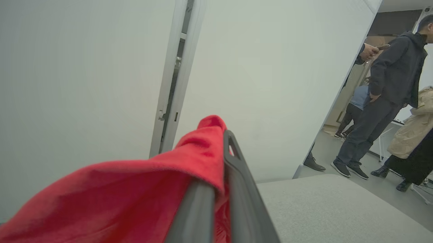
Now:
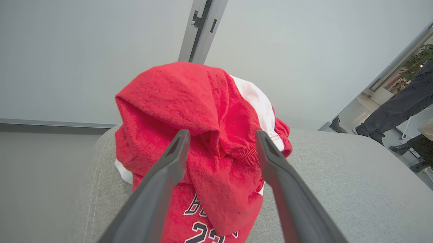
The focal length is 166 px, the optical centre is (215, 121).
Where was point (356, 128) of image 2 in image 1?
[334, 162]
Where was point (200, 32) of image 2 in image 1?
[166, 123]
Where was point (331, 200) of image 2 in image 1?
out of view
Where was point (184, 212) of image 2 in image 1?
out of view
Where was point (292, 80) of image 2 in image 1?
[252, 139]
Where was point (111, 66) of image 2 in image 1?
[94, 162]
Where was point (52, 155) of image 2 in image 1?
out of view
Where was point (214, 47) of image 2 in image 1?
[180, 130]
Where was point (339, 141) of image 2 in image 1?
[301, 187]
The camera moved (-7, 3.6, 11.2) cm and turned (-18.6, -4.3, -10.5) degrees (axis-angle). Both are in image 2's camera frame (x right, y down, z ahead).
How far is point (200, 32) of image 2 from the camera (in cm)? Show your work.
Match in image 1: (166, 123)
Lens distortion: small
With the camera's turn undone = (166, 123) rotated by (18.6, 4.3, 10.5) degrees = (182, 60)
Shift in y = 60 - 32 = 28 px
Pixels from centre = 60 - 121 = -61 px
Depth = (focal length · move down - pixels from centre · move ahead) / shift = (166 · 3.6 - (-61) · 11.2) / 28 = (597.6 - (-683.2)) / 28 = 1280.8 / 28 = 45.7 cm
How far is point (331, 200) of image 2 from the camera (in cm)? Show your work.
Match in image 1: out of view, so can't triangulate
Depth by eye ≈ 29.6 cm
